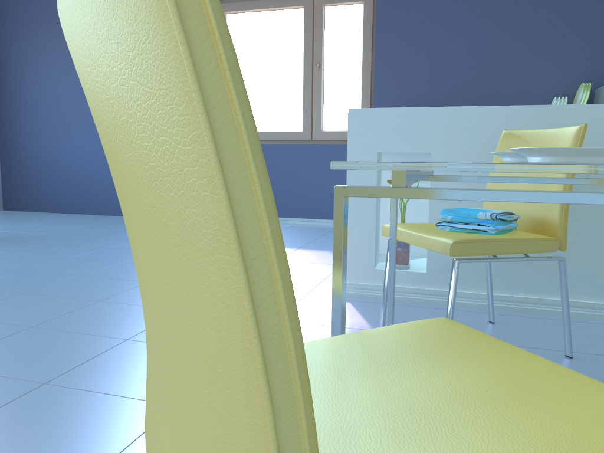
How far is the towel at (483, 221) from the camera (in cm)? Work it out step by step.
Edge pixels: (438, 219), (518, 224)
Real size ≈ 24.7 cm
Size in pixels = √((518 - 438)² + (224 - 219)²) = 80 px
Focal length ≈ 520 px
Depth = focal length × real size / size in pixels = 520 × 24.7 / 80 = 160.6 cm
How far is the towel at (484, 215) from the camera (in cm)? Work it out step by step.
Edge pixels: (440, 211), (519, 216)
Real size ≈ 24.4 cm
Size in pixels = √((519 - 440)² + (216 - 211)²) = 79 px
Depth = focal length × real size / size in pixels = 520 × 24.4 / 79 = 160.6 cm
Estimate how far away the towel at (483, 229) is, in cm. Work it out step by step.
Edge pixels: (437, 228), (515, 228)
Real size ≈ 24.3 cm
Size in pixels = 515 - 437 = 78 px
Depth = focal length × real size / size in pixels = 520 × 24.3 / 78 = 162.0 cm
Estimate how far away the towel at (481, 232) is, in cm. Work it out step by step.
Edge pixels: (436, 229), (515, 230)
Real size ≈ 24.5 cm
Size in pixels = √((515 - 436)² + (230 - 229)²) = 79 px
Depth = focal length × real size / size in pixels = 520 × 24.5 / 79 = 161.3 cm
